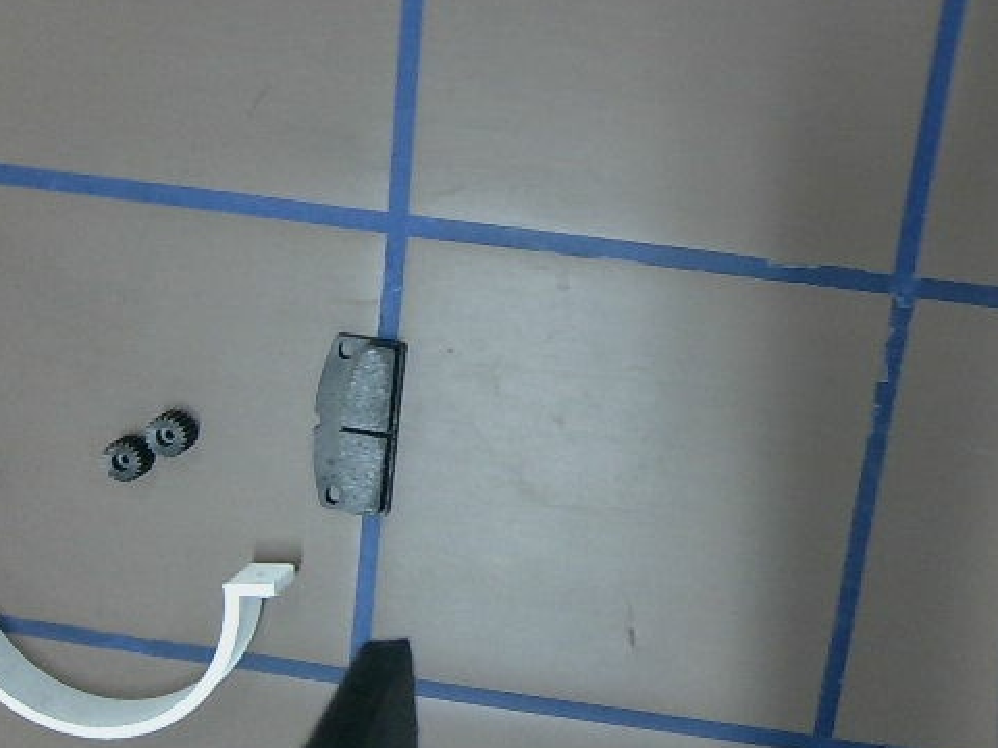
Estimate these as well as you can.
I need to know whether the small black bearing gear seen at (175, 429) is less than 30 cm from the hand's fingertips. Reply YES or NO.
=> NO
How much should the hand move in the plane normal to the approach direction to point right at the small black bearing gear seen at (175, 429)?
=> left by 23.6 cm and down by 3.7 cm
